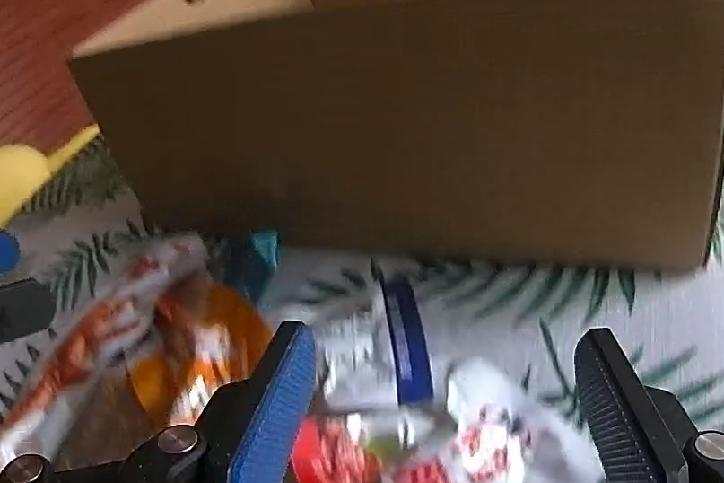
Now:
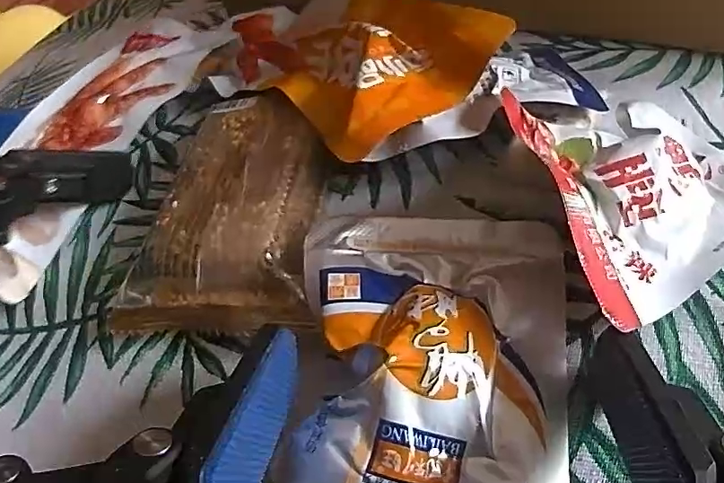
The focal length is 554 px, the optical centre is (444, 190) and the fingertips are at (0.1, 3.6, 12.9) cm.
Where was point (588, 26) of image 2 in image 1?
[461, 243]
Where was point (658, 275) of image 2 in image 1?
out of view
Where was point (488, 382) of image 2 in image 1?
out of view
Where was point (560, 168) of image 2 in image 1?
out of view
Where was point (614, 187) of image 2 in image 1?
out of view
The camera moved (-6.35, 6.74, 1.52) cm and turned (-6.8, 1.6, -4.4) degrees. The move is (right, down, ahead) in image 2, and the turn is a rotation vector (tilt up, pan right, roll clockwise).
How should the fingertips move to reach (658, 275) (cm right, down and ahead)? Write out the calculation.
Match in image 1: out of view, so can't triangulate
Depth by eye ≈ 12.9 cm
Right of the camera ≈ 5.3 cm
Down from the camera ≈ 2.1 cm
Offset = (right, down, depth) − fingertips = (5.3, 2.1, 12.9) − (0.1, 3.6, 12.9) = (5.2, -1.5, 0.0) cm
If I closed now, would that point be between the fingertips? no
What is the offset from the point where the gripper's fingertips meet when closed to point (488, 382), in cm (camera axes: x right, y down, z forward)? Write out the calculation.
Match in image 1: out of view, so can't triangulate
Depth by eye ≈ 10.9 cm
Right of the camera = (x − centre x) × depth ÷ focal length = (488 − 444) × 10.9 ÷ 554 = 0.9 cm
Down from the camera = (y − centre y) × depth ÷ focal length = (382 − 190) × 10.9 ÷ 554 = 3.8 cm
Offset = (right, down, depth) − fingertips = (0.9, 3.8, 10.9) − (0.1, 3.6, 12.9) = (0.8, 0.2, -2.0) cm
If I closed now, would that point be between the fingertips? yes
